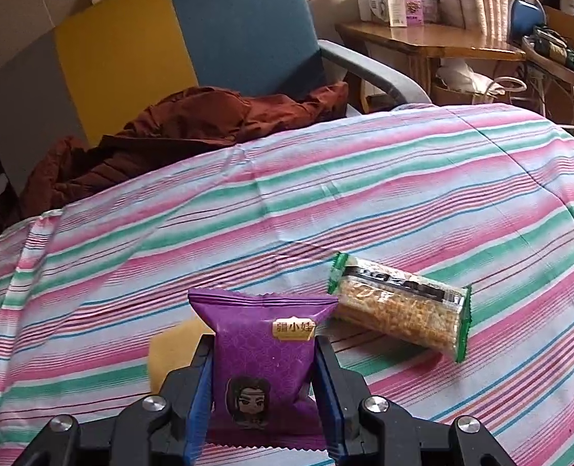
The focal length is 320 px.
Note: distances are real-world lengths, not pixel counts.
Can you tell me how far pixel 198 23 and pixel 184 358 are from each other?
0.885 m

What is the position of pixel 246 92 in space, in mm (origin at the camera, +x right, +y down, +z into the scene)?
(-110, -411, 854)

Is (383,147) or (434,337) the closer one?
(434,337)

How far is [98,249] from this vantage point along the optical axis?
314mm

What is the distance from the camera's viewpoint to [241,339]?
0.330 feet

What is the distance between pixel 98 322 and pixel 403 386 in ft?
0.843

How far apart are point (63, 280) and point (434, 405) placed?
37.0cm

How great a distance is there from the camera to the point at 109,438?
5.7 cm

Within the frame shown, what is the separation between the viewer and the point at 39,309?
260mm

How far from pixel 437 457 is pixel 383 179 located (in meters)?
0.294

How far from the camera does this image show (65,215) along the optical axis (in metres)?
0.383

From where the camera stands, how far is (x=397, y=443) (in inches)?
2.31

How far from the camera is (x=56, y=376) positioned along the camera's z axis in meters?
0.202

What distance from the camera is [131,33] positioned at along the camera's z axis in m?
0.689

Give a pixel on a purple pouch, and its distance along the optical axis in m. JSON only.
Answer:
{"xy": [260, 359], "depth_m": 0.097}

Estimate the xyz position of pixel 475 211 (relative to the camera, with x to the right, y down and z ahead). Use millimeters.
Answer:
(189, -25, 276)

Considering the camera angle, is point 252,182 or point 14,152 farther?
point 14,152

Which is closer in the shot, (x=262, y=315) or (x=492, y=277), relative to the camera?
(x=262, y=315)
